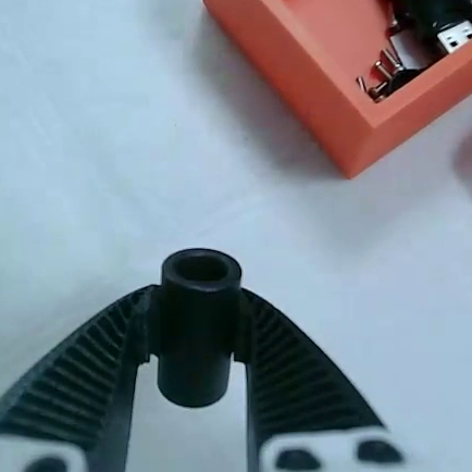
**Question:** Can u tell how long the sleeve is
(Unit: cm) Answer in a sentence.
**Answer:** Measured end to end, the sleeve is approximately 4.3cm.

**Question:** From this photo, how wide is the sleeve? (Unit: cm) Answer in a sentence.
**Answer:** The width of the sleeve is 2.1cm.

